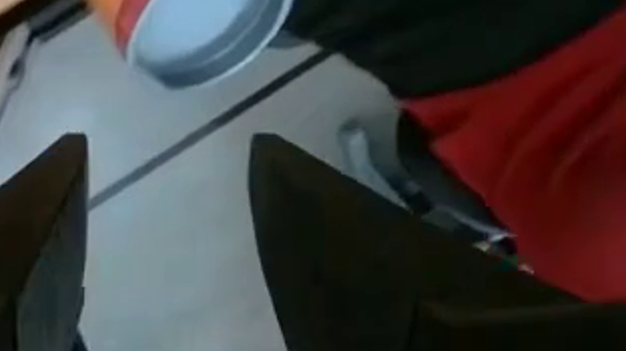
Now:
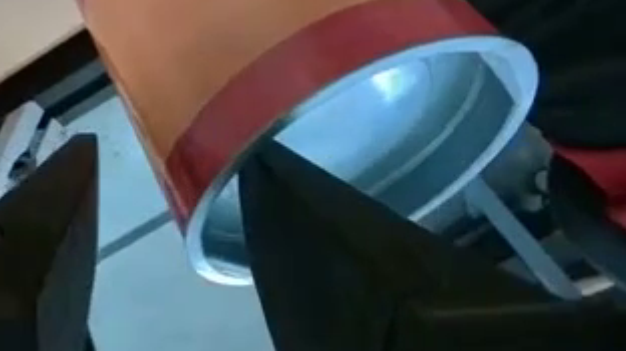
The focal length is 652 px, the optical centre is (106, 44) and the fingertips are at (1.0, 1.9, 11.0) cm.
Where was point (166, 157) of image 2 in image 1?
[115, 15]
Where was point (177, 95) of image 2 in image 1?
out of view
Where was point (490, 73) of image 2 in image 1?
out of view
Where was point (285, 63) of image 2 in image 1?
out of view
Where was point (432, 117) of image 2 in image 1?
[249, 9]
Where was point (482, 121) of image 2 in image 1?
[272, 7]
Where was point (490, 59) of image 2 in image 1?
out of view
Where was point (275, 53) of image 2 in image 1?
out of view
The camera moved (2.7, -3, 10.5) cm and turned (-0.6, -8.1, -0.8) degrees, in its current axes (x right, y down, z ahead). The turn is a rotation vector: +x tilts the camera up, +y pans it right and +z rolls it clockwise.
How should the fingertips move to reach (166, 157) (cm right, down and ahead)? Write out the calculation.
Same point in image 1: (115, 15)
Lens distortion: small
Corrected for the turn = (115, 15) rotated by (0.6, 8.1, 0.8) degrees = (208, 9)
Shift in y = 9 - 157 = -148 px
Pixels from centre = 9 - 44 = -35 px
Depth = (focal length · move down - pixels from centre · move ahead) / shift = (652 · (-3) - (-35) · 10.5) / (-148) = (-1956 - (-367.5)) / (-148) = -1588.5 / (-148) = 10.7 cm
Right of the camera = (x - centre x) · depth / focal length = (166 - 106) · 10.7 / 652 = 1.0 cm
Down from the camera = (y - centre y) · depth / focal length = (157 - 44) · 10.7 / 652 = 1.9 cm
From the fingertips = (right, down, depth) - fingertips = (1.0, 1.9, 10.7) - (1.0, 1.9, 11.0) = (0.0, 0.0, -0.3) cm
Between the fingers? yes
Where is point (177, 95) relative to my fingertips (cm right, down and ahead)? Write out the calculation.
Same point in image 1: out of view, so can't triangulate
Estimated depth ≈ 10.1 cm
Right of the camera = (x - centre x) · depth / focal length = (177 - 106) · 10.1 / 652 = 1.1 cm
Down from the camera = (y - centre y) · depth / focal length = (95 - 44) · 10.1 / 652 = 0.8 cm
From the fingertips = (right, down, depth) - fingertips = (1.1, 0.8, 10.1) - (1.0, 1.9, 11.0) = (0.1, -1.1, -0.9) cm
Between the fingers? maybe
